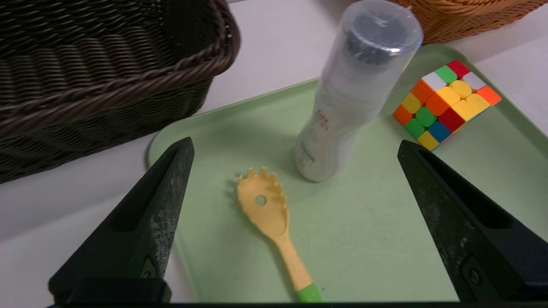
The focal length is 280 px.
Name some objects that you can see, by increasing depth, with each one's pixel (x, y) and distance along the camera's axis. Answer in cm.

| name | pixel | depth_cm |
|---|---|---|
| clear plastic bottle | [375, 40] | 12.2 |
| yellow pasta spoon | [260, 197] | 23.2 |
| green tray | [361, 233] | 23.5 |
| rubik's cube | [441, 103] | 24.5 |
| dark brown wicker basket | [78, 78] | 26.6 |

